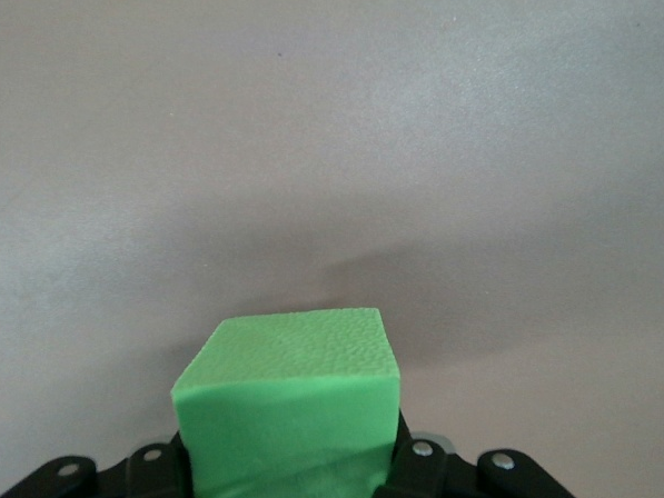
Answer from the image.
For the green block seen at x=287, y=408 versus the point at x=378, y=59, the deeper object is the point at x=378, y=59.
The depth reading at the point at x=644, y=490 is 239 mm.
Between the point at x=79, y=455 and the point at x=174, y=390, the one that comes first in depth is the point at x=174, y=390.
